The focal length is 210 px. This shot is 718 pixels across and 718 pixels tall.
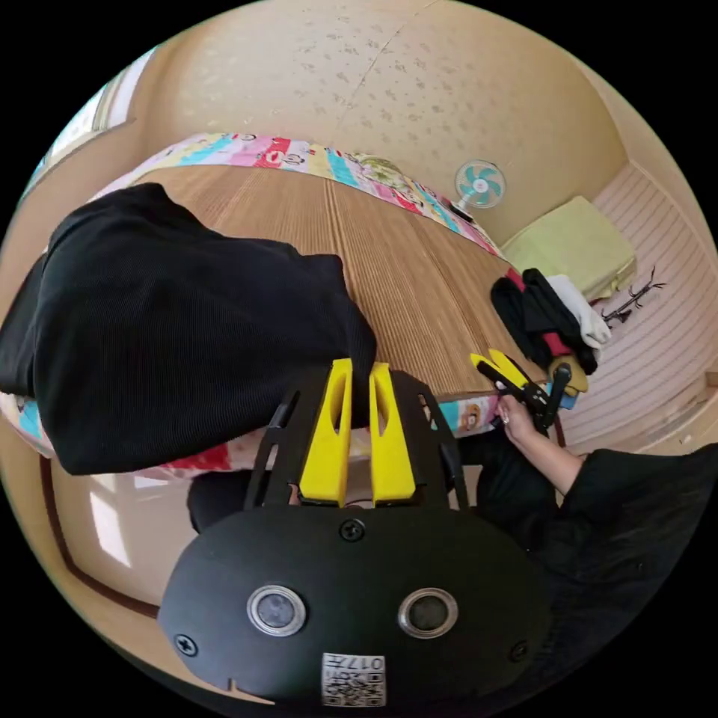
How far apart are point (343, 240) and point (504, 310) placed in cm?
62.6

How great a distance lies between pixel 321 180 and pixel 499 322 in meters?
0.865

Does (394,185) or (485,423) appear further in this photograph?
(394,185)

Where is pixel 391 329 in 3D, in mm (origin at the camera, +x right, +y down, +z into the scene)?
(54, -66, 382)

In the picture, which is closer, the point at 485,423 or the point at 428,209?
the point at 485,423

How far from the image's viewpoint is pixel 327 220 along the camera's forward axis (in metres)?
0.489

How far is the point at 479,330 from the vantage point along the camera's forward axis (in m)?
0.553

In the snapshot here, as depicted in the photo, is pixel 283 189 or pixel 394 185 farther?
pixel 394 185

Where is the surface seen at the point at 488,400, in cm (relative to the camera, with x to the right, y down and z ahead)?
(28.0, 7.8, 42.1)

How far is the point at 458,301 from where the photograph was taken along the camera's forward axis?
0.571 m

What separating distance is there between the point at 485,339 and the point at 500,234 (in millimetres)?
2082

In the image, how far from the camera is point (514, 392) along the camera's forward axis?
39.9cm

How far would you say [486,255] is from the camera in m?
1.024

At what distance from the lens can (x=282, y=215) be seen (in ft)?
1.401

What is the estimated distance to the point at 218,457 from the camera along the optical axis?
198 mm

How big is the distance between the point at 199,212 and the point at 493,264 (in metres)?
1.354

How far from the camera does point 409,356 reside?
37.3 centimetres
